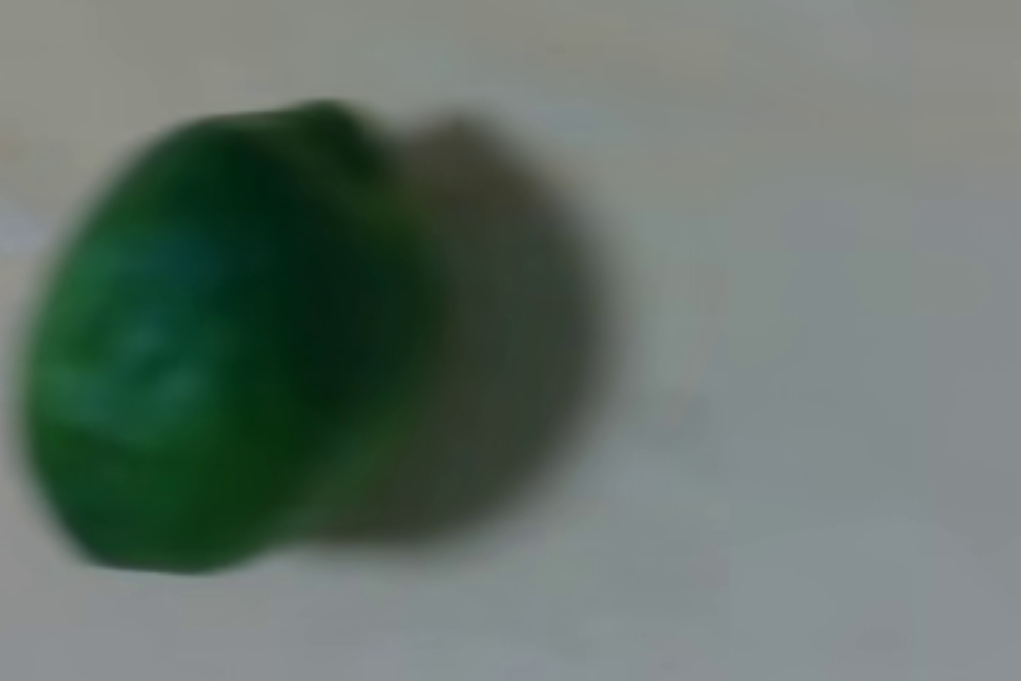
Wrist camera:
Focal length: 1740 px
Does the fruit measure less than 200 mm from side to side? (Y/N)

Y.

